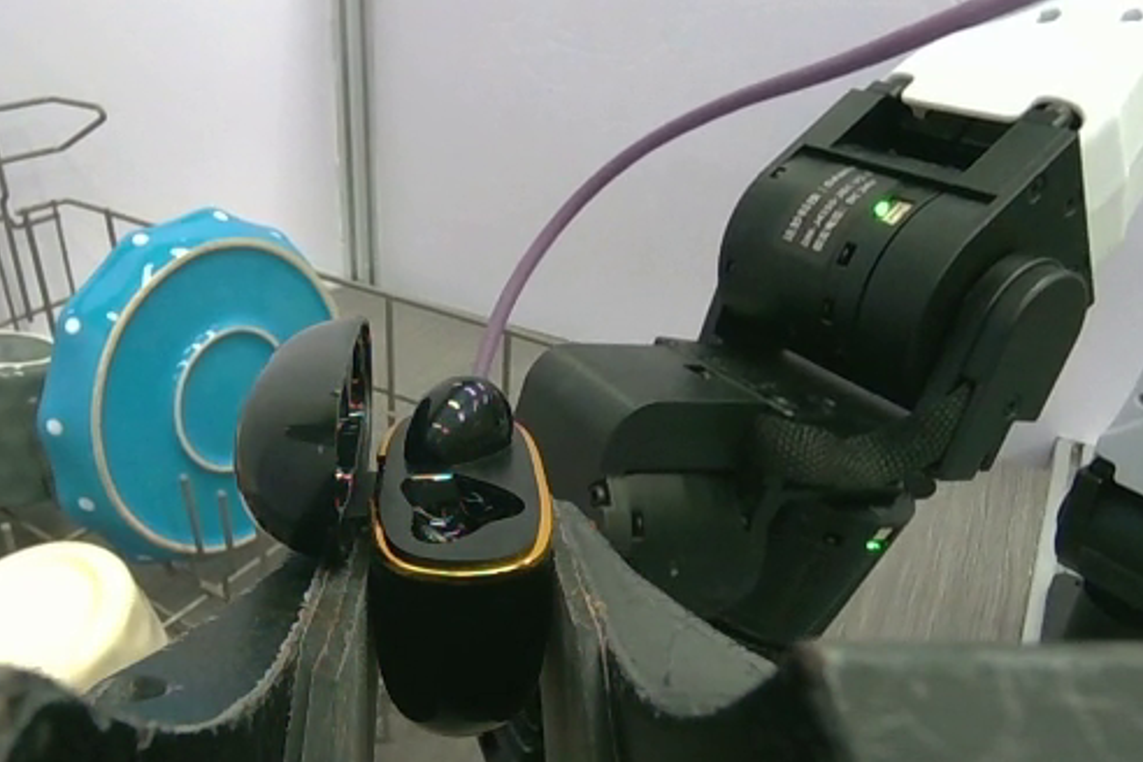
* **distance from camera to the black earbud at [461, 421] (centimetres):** 12.9
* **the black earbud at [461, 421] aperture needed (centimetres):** 1.6
